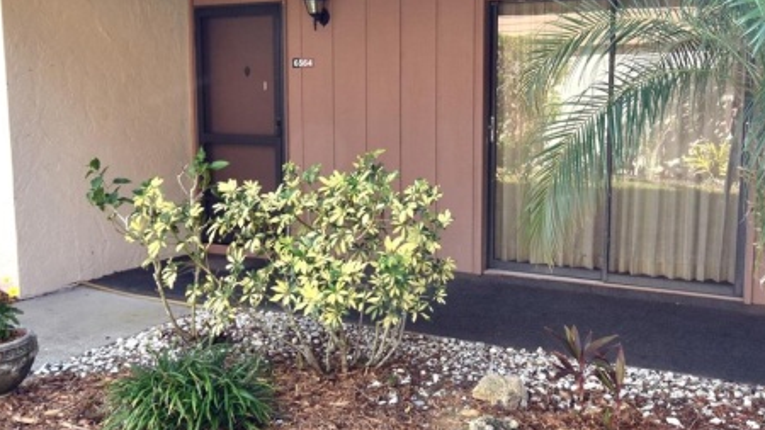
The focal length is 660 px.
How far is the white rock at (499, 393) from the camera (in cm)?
302.0
